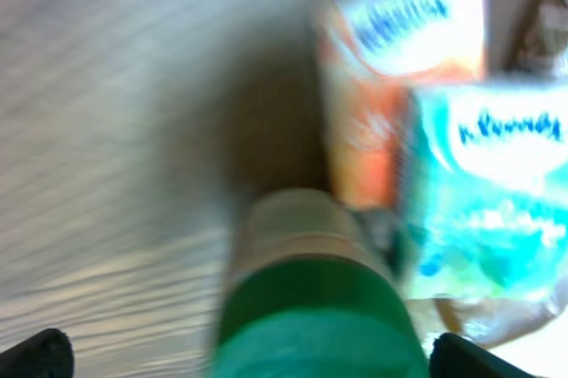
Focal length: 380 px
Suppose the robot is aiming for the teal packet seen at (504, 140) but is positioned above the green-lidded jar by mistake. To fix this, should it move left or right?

Right

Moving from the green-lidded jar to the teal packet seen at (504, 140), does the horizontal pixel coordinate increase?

Yes

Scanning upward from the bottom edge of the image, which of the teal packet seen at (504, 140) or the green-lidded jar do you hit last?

The teal packet

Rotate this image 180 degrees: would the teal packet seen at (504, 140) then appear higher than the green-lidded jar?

No

